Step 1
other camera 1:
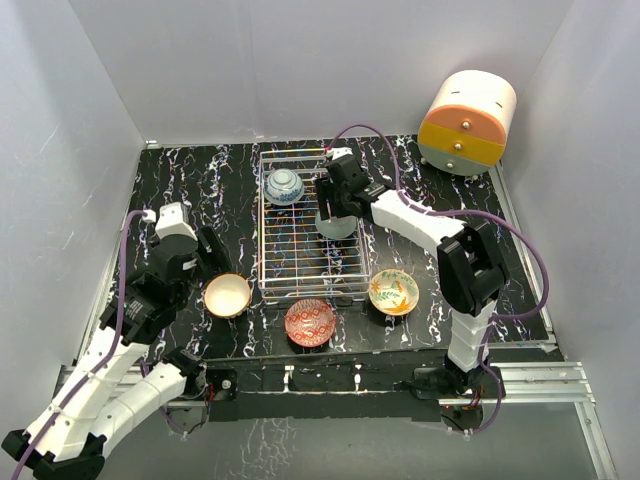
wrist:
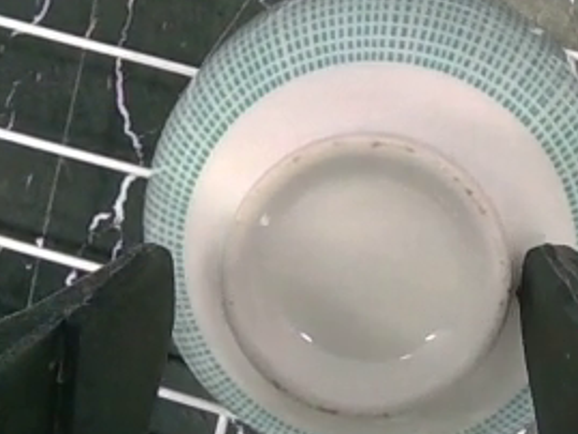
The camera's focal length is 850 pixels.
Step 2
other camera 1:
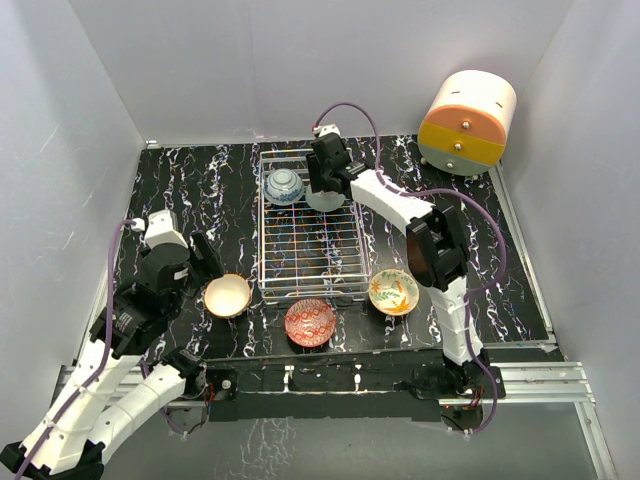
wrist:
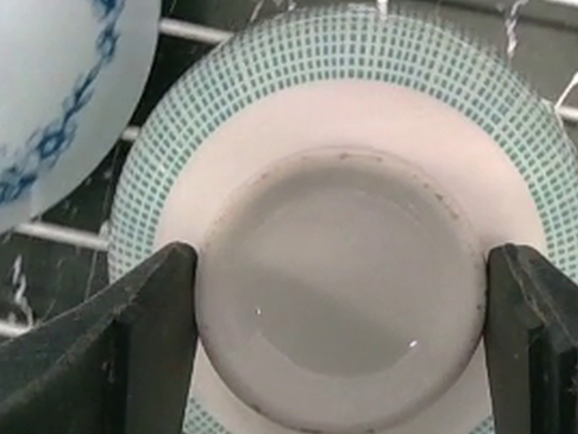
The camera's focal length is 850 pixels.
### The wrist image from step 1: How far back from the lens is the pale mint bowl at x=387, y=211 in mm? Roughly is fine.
141

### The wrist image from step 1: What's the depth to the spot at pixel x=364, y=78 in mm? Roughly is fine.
151

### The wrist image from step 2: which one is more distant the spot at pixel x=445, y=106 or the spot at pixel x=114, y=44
spot at pixel x=114, y=44

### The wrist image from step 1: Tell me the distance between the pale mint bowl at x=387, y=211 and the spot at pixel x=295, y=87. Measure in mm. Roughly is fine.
31

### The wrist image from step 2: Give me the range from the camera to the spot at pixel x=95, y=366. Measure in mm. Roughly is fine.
93

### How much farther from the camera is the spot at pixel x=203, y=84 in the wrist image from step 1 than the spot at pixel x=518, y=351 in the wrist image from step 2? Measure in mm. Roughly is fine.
57

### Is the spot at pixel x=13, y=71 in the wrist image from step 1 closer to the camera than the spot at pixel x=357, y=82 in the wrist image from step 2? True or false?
false

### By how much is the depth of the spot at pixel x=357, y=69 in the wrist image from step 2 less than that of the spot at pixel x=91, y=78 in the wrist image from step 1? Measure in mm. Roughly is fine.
95

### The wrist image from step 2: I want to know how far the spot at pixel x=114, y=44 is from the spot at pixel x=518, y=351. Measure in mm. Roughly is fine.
113

